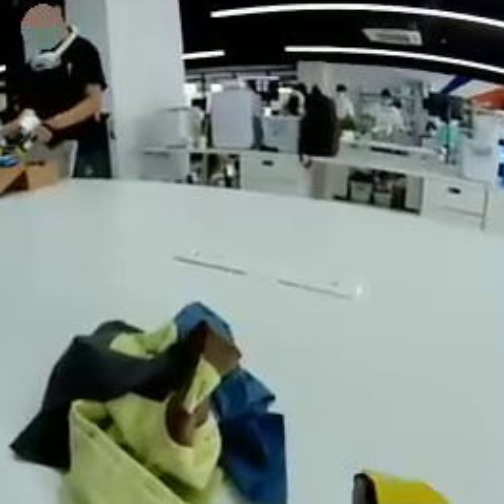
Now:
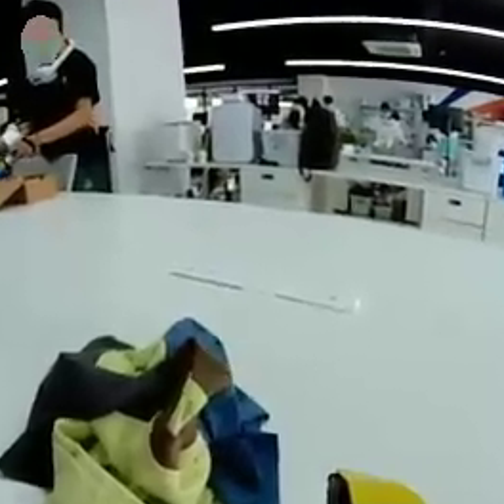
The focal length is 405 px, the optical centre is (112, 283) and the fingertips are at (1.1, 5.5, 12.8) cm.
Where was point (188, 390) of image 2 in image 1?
[201, 371]
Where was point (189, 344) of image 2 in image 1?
[201, 327]
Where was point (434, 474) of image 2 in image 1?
[438, 461]
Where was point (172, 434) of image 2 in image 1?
[188, 413]
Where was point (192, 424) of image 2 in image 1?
[204, 403]
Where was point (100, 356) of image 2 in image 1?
[113, 338]
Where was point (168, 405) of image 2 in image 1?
[182, 386]
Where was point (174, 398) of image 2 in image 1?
[188, 379]
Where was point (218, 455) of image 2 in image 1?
[228, 434]
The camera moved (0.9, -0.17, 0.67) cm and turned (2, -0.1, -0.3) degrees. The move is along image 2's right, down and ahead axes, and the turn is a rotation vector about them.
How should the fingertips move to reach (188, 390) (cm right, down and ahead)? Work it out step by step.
Same point in image 1: (201, 371)
Lens distortion: small
Without the rotation = (201, 371) rotated by (-2, 0.1, 0.3) degrees = (202, 386)
Disparity in x = 202 - 188 = 14 px
Pixels from centre = 202 - 112 = 90 px
Depth = (focal length × move right - pixels from centre × move ahead) / disparity = (405 × 0.9 - 90 × 0.67) / 14 = (364.5 - 60.3) / 14 = 304.2 / 14 = 21.7 cm
Right of the camera ≈ 4.2 cm
Down from the camera ≈ 5.9 cm
Offset = (right, down, depth) - fingertips = (4.2, 5.9, 21.7) - (1.1, 5.5, 12.8) = (3.1, 0.4, 8.9) cm
Between the fingers? no
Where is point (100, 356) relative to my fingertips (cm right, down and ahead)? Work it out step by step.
Same point in image 1: (113, 338)
Lens distortion: small
Without the rotation = (113, 338) rotated by (-2, 0.1, 0.3) degrees = (113, 352)
Disparity in x = 113 - 100 = 13 px
Pixels from centre = 113 - 112 = 1 px
Depth = (focal length × move right - pixels from centre × move ahead) / disparity = (405 × 0.9 - 1 × 0.67) / 13 = (364.5 - 0.67) / 13 = 363.83 / 13 = 28.0 cm
Right of the camera = (x - centre x) × depth / focal length = (100 - 112) × 28.0 / 405 = -0.8 cm
Down from the camera = (y - centre y) × depth / focal length = (356 - 283) × 28.0 / 405 = 5.0 cm
Offset = (right, down, depth) - fingertips = (-0.8, 5.0, 28.0) - (1.1, 5.5, 12.8) = (-1.9, -0.5, 15.2) cm
Between the fingers? no
